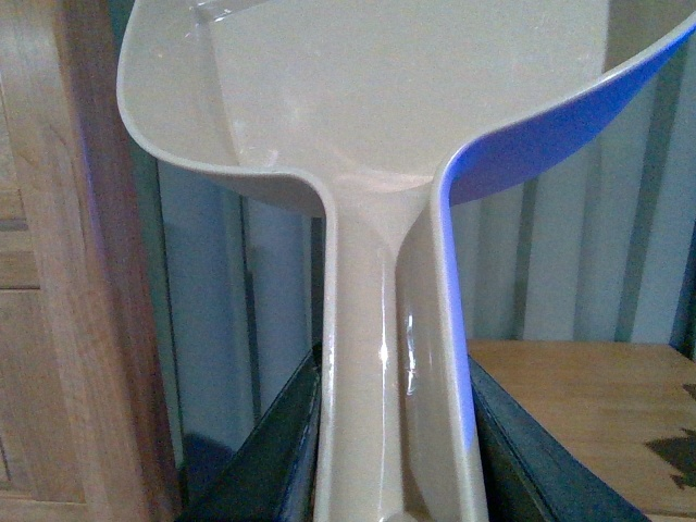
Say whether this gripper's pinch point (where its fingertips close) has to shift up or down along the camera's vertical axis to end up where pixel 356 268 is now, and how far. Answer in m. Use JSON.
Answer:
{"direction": "up", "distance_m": 0.021}

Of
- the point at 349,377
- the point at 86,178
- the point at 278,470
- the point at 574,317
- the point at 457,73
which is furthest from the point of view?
the point at 574,317

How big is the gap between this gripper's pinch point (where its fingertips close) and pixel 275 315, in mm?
684

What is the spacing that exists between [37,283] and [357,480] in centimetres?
32.2

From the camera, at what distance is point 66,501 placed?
367 mm

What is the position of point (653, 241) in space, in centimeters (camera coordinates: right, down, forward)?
(52.3, -4.3, 73.6)

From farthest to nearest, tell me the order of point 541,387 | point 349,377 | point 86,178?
point 541,387 → point 86,178 → point 349,377

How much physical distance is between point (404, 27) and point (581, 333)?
762 millimetres

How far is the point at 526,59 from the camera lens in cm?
17.4

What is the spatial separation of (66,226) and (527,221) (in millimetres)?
685

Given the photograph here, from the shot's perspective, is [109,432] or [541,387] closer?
[109,432]

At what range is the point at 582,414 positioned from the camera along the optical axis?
1.900ft

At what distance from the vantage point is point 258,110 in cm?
21.1

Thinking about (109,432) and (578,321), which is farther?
(578,321)

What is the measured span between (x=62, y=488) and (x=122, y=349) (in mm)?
147

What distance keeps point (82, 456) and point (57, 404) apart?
1.99 inches

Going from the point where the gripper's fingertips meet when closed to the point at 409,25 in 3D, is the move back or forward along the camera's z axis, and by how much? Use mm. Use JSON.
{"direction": "forward", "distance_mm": 95}

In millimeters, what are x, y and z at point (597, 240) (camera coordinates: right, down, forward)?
(433, -45, 747)

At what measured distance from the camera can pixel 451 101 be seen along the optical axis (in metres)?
0.180

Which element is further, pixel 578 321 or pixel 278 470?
pixel 578 321

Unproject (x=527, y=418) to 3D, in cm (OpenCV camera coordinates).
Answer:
(3.0, 2.5, 7.3)

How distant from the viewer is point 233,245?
2.496ft

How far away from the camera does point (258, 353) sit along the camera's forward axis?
80.8 cm

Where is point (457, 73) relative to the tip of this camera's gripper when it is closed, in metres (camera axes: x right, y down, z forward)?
(0.038, -0.103, 0.081)

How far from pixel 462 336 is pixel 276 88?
17.5 cm

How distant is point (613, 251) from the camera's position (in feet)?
2.464

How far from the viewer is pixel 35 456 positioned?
14.07 inches
